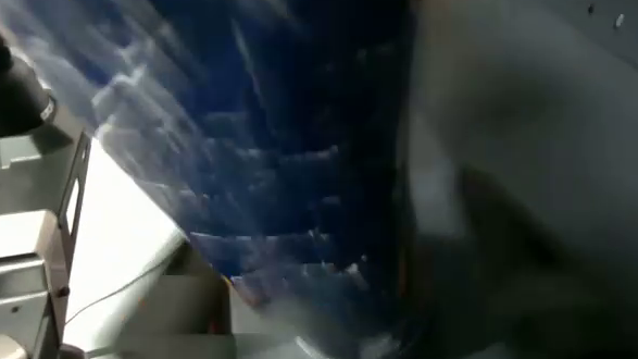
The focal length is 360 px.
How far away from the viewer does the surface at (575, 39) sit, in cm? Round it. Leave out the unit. 28
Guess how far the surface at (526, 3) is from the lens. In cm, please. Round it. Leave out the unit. 32
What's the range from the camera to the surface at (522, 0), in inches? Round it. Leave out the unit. 13
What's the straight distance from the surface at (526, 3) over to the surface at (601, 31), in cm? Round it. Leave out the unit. 8
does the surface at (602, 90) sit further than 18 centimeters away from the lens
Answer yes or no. Yes.
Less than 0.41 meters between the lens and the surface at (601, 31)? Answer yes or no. Yes.
